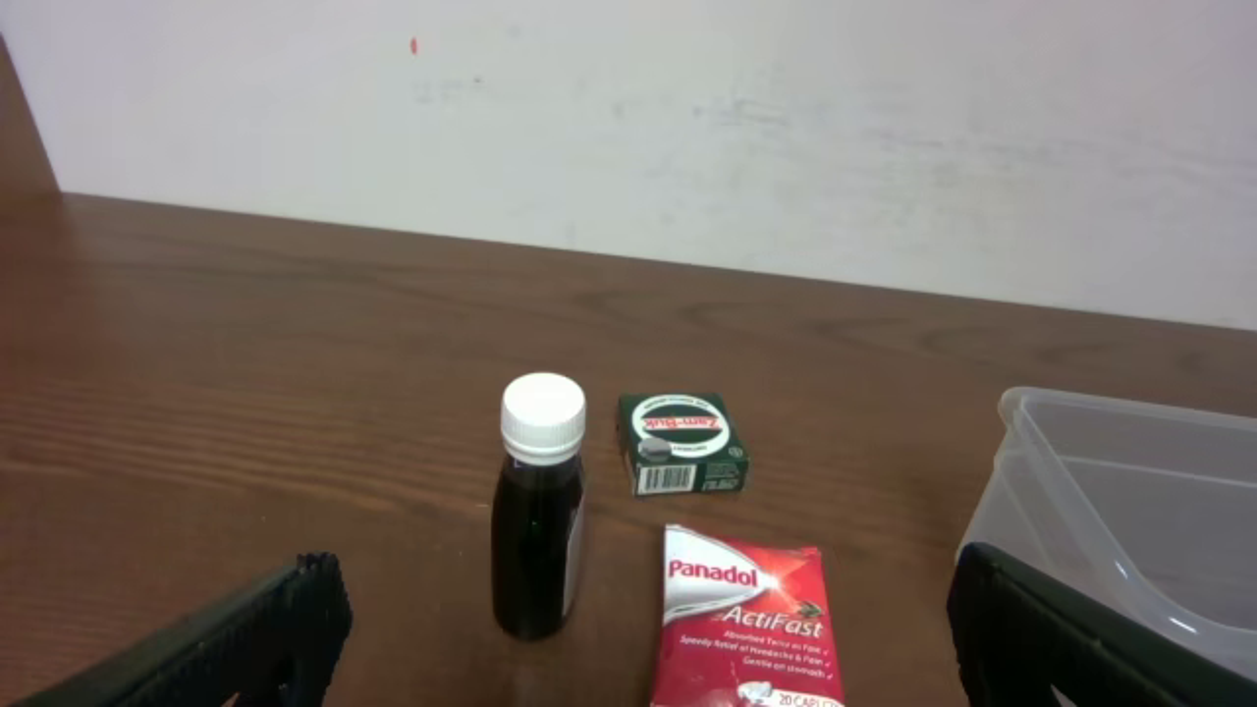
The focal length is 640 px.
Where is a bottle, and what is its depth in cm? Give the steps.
Position in the image: (539, 499)
Edge pixels: (494, 505), (582, 507)
Size in pixels = sqrt((582 - 494)**2 + (507 - 505)**2) = 88 px
Actual size ~ 3.3 cm
Distance from the camera = focal length * actual size / size in pixels = 640 * 3.3 / 88 = 24.0 cm
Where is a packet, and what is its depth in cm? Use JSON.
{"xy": [749, 656], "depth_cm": 23.3}
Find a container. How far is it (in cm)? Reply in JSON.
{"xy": [1120, 499], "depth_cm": 31.2}
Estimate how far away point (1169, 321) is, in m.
0.610
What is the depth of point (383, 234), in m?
0.610
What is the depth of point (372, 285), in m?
0.520
